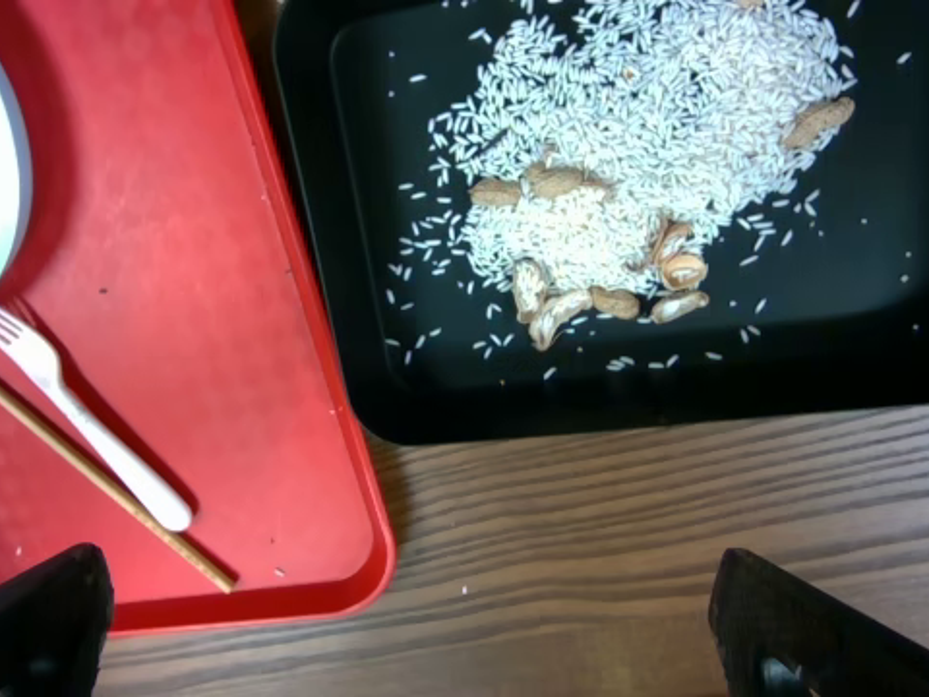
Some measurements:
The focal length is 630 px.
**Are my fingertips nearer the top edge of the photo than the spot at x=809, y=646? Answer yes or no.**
Yes

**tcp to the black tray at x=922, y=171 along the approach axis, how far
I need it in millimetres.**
175

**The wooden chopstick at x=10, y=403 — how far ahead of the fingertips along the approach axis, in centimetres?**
22.8

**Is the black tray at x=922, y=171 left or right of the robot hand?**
right

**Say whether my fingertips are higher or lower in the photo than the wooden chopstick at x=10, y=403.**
Lower

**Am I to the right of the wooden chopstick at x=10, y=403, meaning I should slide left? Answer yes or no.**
Yes

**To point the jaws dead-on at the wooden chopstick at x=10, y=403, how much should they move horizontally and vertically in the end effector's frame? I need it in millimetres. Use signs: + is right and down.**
(-223, 101)

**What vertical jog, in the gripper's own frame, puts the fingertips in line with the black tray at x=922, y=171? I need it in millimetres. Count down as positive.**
-33

